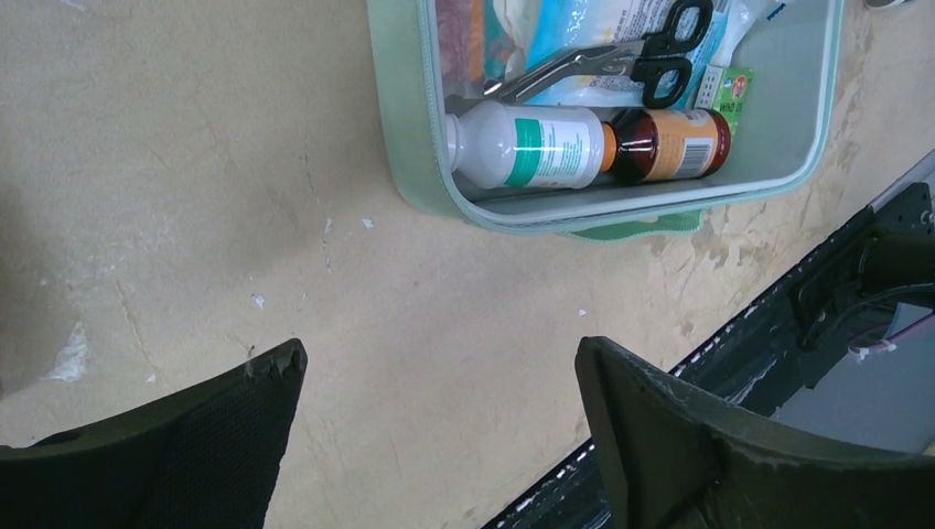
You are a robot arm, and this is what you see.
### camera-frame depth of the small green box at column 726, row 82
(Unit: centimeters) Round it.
30 cm

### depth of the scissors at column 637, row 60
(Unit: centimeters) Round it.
27 cm

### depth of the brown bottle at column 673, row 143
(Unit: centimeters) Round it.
28 cm

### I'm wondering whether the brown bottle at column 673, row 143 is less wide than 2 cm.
nope

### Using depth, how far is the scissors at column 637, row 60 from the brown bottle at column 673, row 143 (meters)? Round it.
0.05 m

